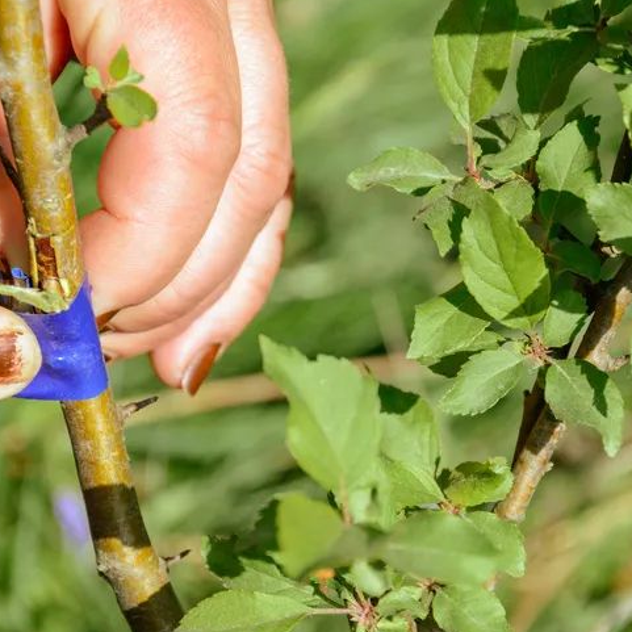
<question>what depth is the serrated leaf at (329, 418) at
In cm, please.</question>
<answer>The serrated leaf at (329, 418) sits about 27.5 centimetres away.</answer>
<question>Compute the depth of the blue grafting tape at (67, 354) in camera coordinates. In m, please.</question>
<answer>Around 0.347 metres.</answer>
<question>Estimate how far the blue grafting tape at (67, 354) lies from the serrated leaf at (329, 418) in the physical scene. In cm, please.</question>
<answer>I get 8.6 centimetres.</answer>
